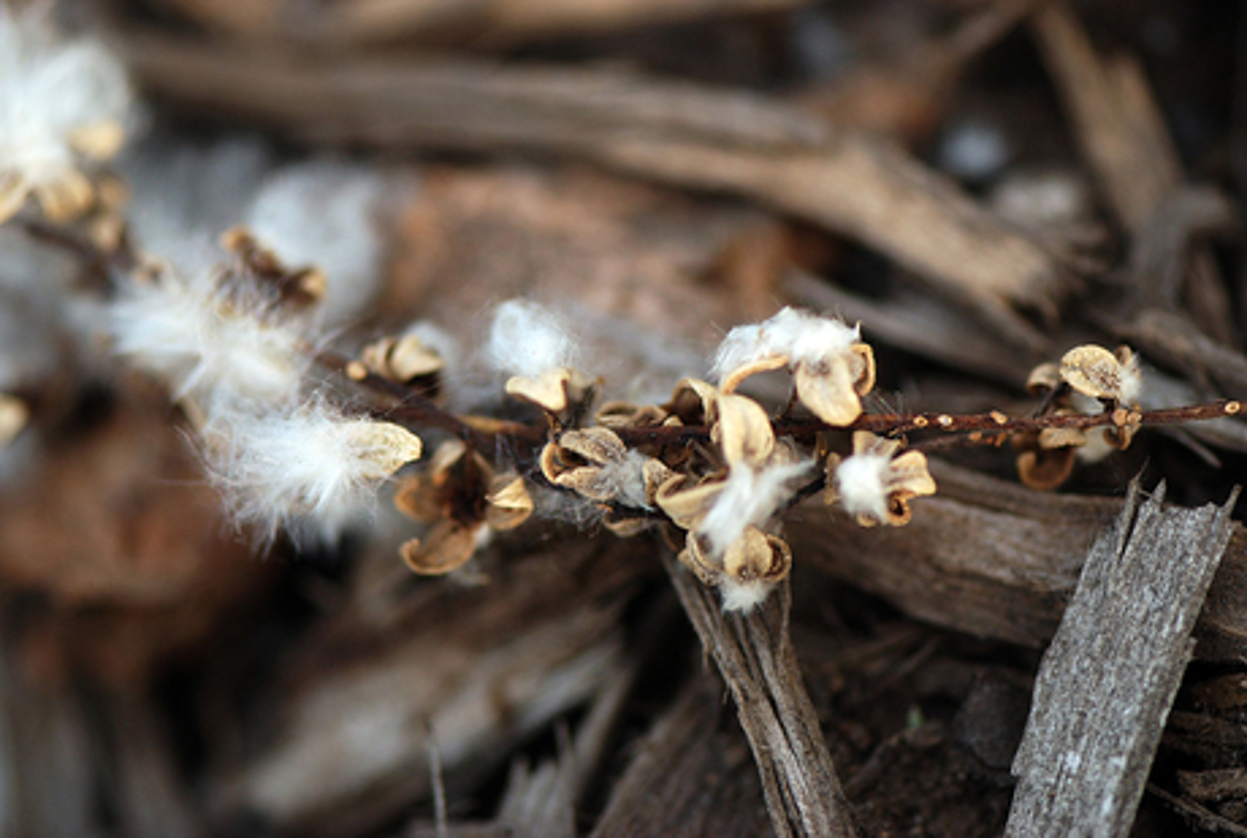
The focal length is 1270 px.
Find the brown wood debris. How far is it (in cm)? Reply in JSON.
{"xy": [1115, 671], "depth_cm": 8.0}
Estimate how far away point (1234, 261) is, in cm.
11.4
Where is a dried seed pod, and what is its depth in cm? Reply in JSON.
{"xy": [551, 389], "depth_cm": 8.3}
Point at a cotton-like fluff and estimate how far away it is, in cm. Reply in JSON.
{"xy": [304, 467], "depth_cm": 8.7}
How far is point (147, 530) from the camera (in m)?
0.13
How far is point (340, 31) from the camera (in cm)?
14.1
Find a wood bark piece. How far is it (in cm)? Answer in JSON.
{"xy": [632, 147], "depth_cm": 12.8}
